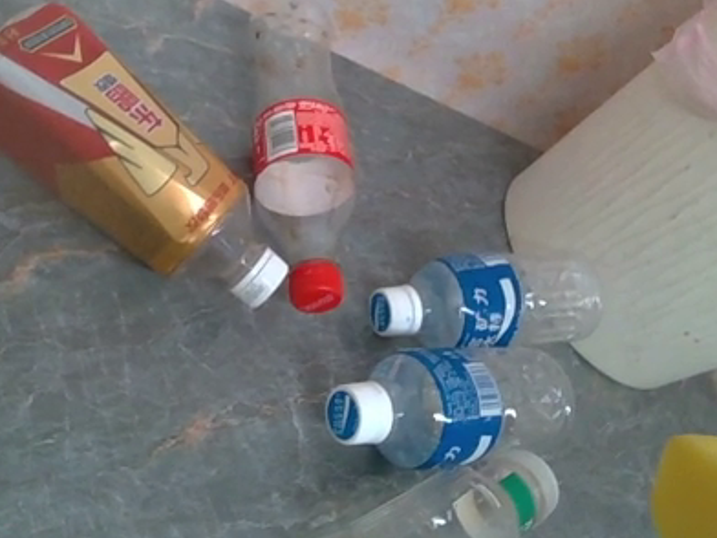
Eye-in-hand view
The gripper is, relative to the brown bottle at (x=105, y=165) in this image, on the right.
In the photo, the red cap at (x=317, y=290) appears, relative to the brown bottle at (x=105, y=165), more to the right.
In the image, the red-label bottle at (x=300, y=138) is, relative to the brown bottle at (x=105, y=165), on the right.
The answer for where the red-label bottle at (x=300, y=138) is vertically in the image relative to the red cap at (x=317, y=290) is up.
